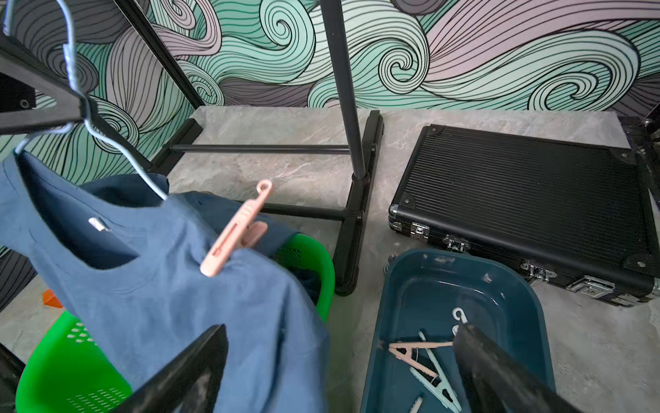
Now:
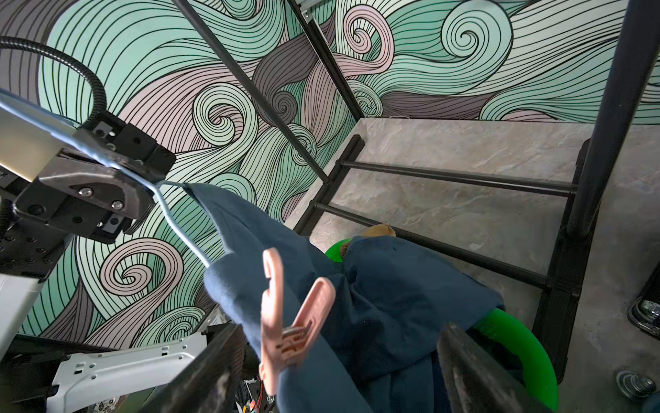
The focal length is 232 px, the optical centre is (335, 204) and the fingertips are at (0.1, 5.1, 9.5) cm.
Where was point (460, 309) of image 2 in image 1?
[269, 239]
